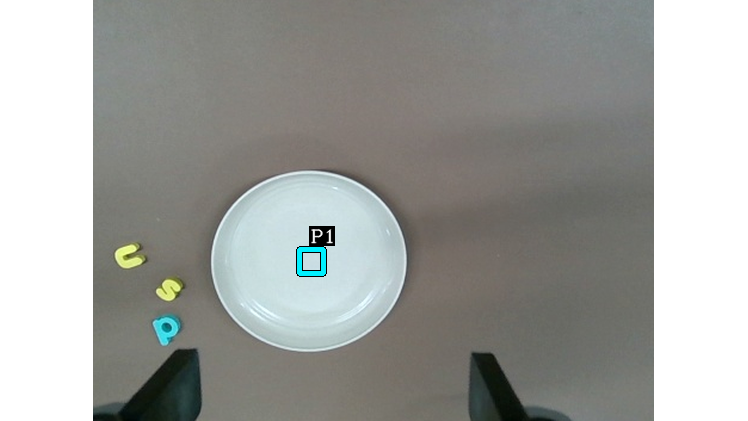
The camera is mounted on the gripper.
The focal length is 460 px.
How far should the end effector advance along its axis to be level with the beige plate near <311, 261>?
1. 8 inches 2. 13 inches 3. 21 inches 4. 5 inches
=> 2
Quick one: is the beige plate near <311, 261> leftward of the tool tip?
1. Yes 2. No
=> 1
